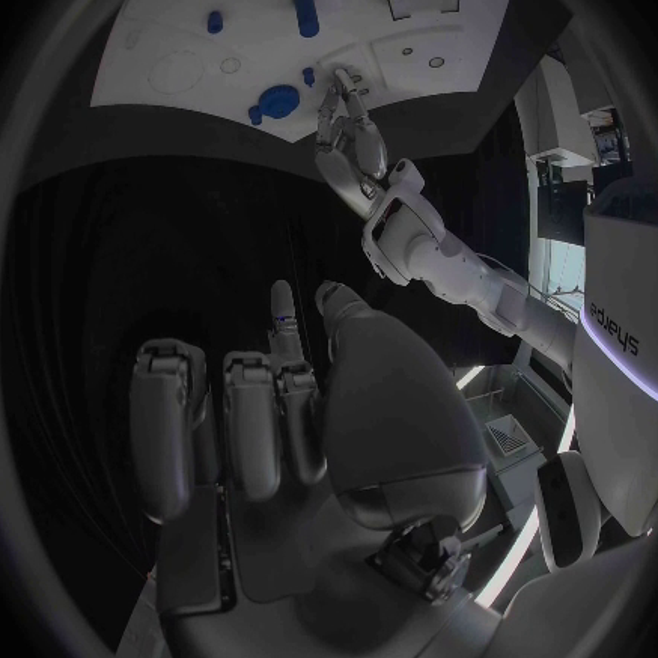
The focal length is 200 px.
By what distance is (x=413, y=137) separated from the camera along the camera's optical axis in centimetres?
43.1

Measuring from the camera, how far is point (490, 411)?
2.383 meters

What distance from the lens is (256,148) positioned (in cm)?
36.4

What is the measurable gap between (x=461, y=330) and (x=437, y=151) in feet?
3.302

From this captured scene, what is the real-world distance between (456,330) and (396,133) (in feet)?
3.741

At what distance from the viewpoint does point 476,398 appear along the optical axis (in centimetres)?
257.5

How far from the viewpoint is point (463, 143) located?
1.440ft

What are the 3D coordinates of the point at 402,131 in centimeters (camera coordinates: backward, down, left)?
(-39.8, -39.7, -18.4)

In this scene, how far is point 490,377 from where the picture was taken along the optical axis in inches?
96.35

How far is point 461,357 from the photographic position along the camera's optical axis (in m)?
1.289

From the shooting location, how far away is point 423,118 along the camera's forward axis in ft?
1.075

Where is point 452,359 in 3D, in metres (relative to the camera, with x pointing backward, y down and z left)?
(-1.296, 0.171, -0.890)

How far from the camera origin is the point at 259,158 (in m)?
0.419

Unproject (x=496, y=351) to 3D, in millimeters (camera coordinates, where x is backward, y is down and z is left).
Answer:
(-1263, 136, -1305)

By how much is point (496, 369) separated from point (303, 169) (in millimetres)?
3277
